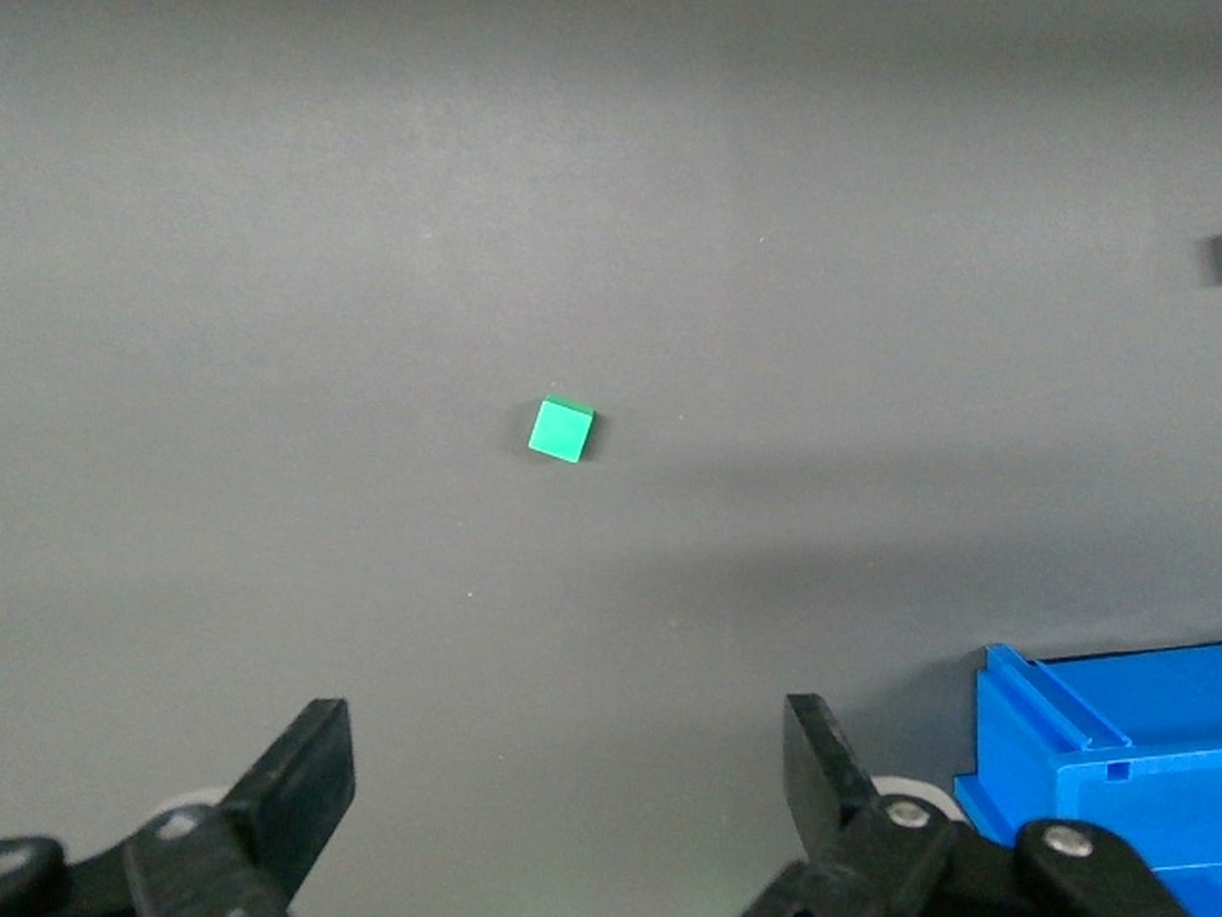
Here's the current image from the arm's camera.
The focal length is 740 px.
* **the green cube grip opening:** 1.5 inches
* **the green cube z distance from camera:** 21.3 inches
